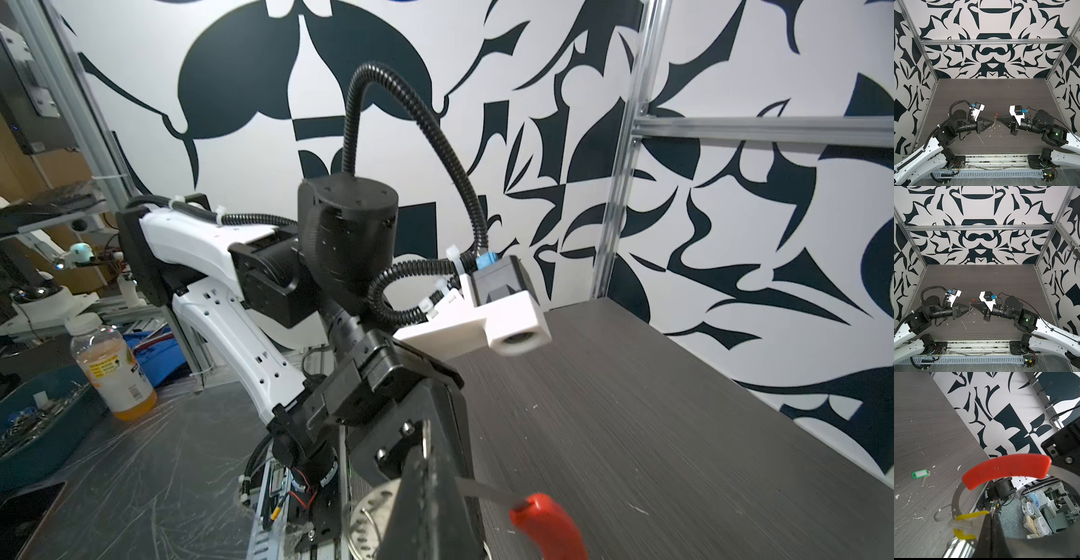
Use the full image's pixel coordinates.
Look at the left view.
the orange drink bottle near (116, 369) depth from viewpoint: 556 millimetres.
the spot at pixel (718, 336) depth from viewpoint: 628 millimetres.
the spot at pixel (230, 469) depth from viewpoint: 498 millimetres.
the spot at pixel (150, 441) depth from viewpoint: 551 millimetres.
the spot at pixel (338, 217) depth from viewpoint: 193 millimetres.
